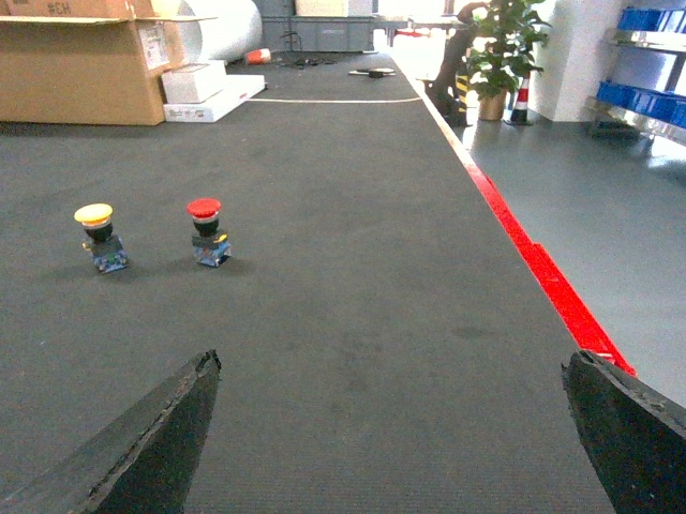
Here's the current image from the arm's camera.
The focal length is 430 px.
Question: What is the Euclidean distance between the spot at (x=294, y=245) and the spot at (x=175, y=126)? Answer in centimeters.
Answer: Approximately 74.4 cm

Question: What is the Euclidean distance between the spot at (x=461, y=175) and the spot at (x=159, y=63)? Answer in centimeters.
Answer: Approximately 85.5 cm

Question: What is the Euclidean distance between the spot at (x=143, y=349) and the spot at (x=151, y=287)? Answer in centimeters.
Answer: Approximately 10.9 cm

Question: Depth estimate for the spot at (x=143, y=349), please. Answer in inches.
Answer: Approximately 16.2 in

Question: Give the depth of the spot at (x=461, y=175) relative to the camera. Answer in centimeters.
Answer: Approximately 85.2 cm

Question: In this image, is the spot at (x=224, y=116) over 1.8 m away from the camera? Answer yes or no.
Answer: No

